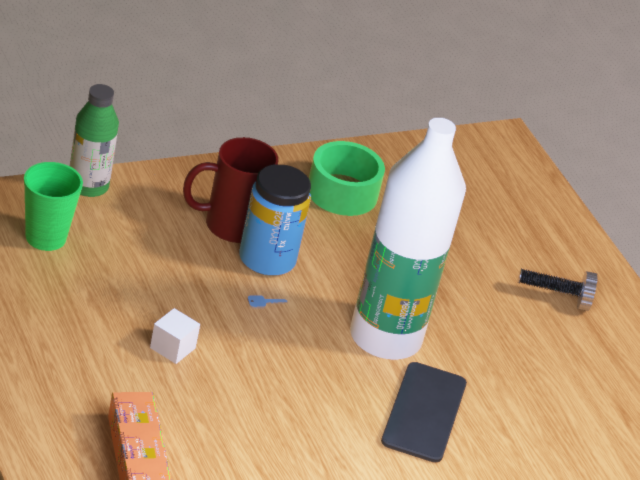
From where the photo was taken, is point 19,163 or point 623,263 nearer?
point 623,263

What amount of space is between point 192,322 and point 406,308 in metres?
0.246

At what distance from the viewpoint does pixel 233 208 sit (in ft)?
8.668

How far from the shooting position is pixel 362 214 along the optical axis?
276.3 centimetres

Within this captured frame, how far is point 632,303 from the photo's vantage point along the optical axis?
2.723m

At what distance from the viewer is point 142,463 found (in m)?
2.305

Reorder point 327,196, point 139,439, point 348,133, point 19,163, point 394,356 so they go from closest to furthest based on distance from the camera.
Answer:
point 139,439
point 394,356
point 327,196
point 19,163
point 348,133

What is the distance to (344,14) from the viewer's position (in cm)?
447.5

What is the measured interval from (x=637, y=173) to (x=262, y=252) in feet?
5.787

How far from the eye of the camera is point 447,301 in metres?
2.661

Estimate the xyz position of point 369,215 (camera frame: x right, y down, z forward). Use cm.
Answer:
(6.3, -3.1, 276.4)

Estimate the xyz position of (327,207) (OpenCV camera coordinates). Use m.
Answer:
(0.009, -0.041, 2.752)

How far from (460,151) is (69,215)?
592 millimetres

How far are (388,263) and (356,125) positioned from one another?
67.82 inches

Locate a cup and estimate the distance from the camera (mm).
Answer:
[50, 203], 2542 mm

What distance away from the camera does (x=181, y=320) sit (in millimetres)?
2491

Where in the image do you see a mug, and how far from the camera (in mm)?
[231, 185], 2623 mm

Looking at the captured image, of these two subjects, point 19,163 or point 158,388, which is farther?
point 19,163

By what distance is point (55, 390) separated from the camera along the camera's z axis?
242.1cm
